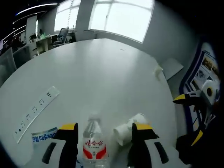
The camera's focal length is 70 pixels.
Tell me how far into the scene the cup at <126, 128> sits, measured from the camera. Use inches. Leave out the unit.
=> 5.9
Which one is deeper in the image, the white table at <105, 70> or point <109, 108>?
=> white table at <105, 70>
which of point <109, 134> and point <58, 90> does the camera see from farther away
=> point <58, 90>
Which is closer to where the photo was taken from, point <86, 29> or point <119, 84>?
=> point <119, 84>
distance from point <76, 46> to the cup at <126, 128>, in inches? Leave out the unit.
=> 32.6
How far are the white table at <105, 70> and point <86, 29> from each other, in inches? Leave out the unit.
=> 105.0
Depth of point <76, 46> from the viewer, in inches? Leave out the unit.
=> 25.3
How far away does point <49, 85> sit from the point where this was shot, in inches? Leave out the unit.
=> 9.8
